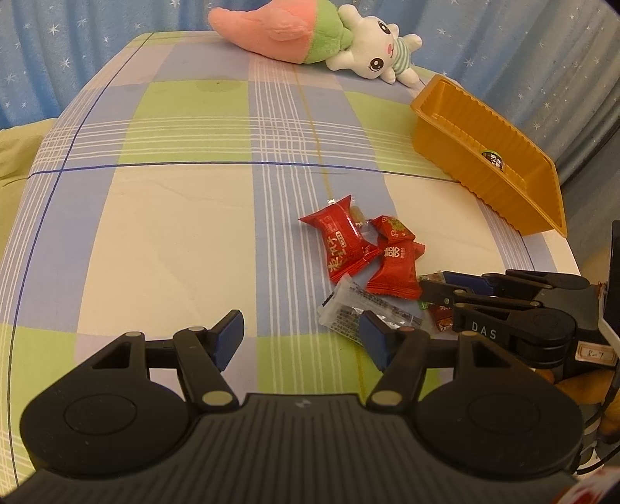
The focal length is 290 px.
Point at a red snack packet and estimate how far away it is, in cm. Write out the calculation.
Position in the image: (349, 252)
Endpoints: (325, 207), (358, 271)
Apparent size = √((358 − 325)² + (271 − 207)²) = 72 px
True size ≈ 6.0 cm
Depth = focal length × true size ÷ apparent size = 290 × 6.0 ÷ 72 = 24.2 cm
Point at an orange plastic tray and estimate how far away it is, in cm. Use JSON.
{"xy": [457, 126], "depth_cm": 43.1}
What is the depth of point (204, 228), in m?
0.240
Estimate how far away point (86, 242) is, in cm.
20.7
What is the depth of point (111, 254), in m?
0.209
